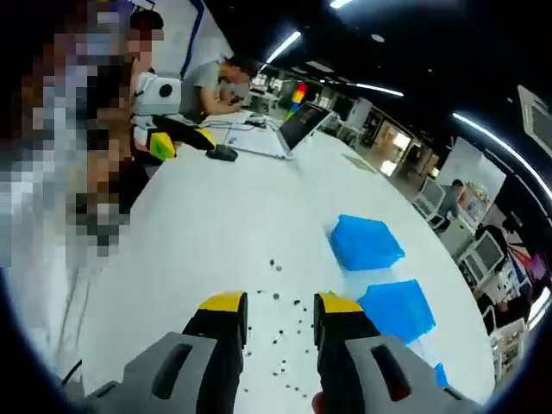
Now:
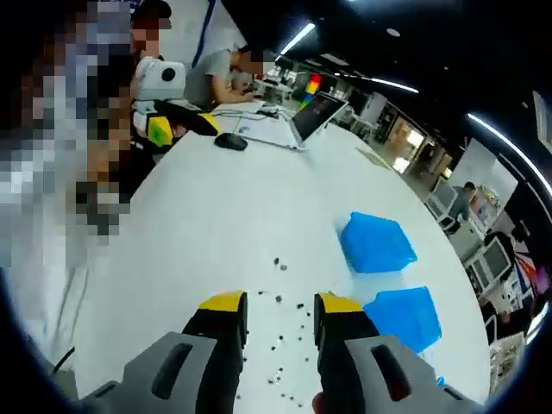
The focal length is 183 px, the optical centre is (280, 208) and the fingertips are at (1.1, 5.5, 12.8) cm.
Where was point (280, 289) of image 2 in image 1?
[277, 288]
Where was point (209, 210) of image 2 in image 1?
[206, 218]
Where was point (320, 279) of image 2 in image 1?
[314, 277]
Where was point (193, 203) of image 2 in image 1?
[191, 212]
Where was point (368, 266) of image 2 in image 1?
[359, 265]
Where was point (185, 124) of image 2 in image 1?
[184, 140]
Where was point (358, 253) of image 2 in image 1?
[348, 253]
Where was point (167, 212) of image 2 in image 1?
[166, 221]
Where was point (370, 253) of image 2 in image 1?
[360, 252]
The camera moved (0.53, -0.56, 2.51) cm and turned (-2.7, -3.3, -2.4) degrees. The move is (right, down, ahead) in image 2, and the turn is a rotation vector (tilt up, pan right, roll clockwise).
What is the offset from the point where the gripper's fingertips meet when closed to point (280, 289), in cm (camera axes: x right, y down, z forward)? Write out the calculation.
Same point in image 1: (277, 288)
Lens distortion: small
With the camera's turn undone = (277, 288) rotated by (2.7, 3.3, 2.4) degrees = (284, 278)
Disparity in y = 278 - 289 = -11 px
Pixels from centre = 278 - 208 = 70 px
Depth = (focal length × move down - pixels from centre × move ahead) / disparity = (183 × (-0.56) - 70 × 2.51) / (-11) = (-102.48 - 175.7) / (-11) = -278.18 / (-11) = 25.3 cm
Right of the camera ≈ 0.1 cm
Down from the camera ≈ 12.1 cm
Offset = (right, down, depth) - fingertips = (0.1, 12.1, 25.3) - (1.1, 5.5, 12.8) = (-1.0, 6.6, 12.5) cm
Would closing now pinch that exact spot? no
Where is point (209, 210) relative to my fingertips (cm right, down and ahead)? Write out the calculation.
Same point in image 1: (206, 218)
Lens distortion: small
With the camera's turn undone = (206, 218) rotated by (2.7, 3.3, 2.4) degrees = (218, 206)
Disparity in x = 218 - 209 = 9 px, too small to triangulate
Depth by eye ≈ 31.2 cm
Right of the camera ≈ -12.7 cm
Down from the camera ≈ 0.3 cm
Offset = (right, down, depth) - fingertips = (-12.7, 0.3, 31.2) - (1.1, 5.5, 12.8) = (-13.8, -5.2, 18.4) cm
Would closing now pinch that exact spot? no
